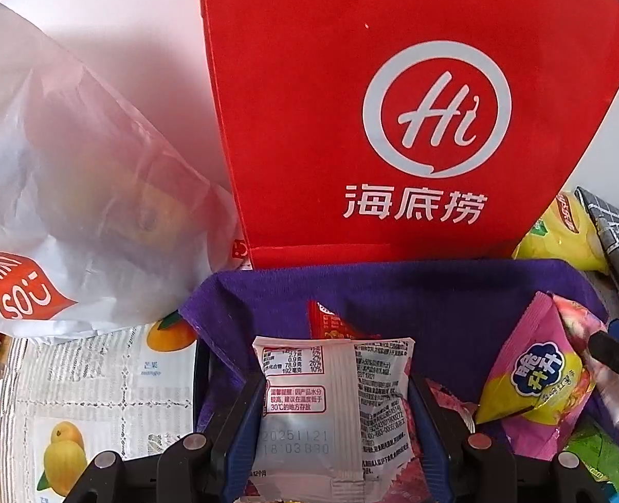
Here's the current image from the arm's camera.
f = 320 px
Which of these is closer to the viewer: point (242, 365) or point (518, 402)? Answer in a sentence. -> Point (518, 402) is closest.
Tell me how far into the scene point (254, 103) sits, measured from the camera. Tell me briefly. -> Around 5.4 in.
For this image, determine the depth of point (180, 162). Answer in a sentence. -> I'd say 8.2 in.
Point (356, 228) — depth? Answer in a sentence. -> It's about 8.2 in away.
How far is point (578, 405) beyond point (238, 449) as seen from the camera? Answer in a sentence. -> It's 2.6 in farther away.
Length of the straight line joining point (180, 162) and point (254, 103)? Tell me briefly. -> About 3.8 in.
Please determine how far apart point (356, 228) and point (242, 365) are. Tell me briefly. -> approx 4.7 in
